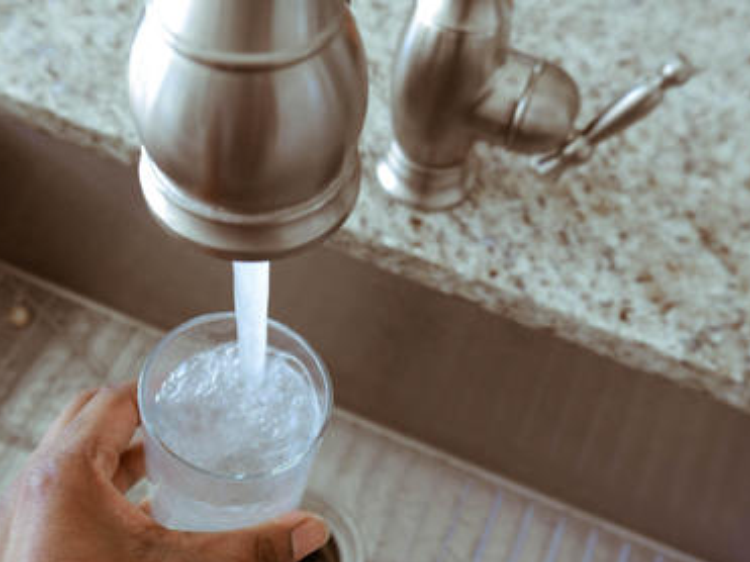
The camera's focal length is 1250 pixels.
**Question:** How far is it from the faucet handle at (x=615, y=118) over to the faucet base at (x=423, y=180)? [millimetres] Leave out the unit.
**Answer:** 113

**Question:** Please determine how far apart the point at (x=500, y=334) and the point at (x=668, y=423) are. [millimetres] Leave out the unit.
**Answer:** 108

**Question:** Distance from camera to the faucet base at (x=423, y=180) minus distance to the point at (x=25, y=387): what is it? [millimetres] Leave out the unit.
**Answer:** -174

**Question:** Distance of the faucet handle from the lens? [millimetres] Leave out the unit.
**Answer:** 600

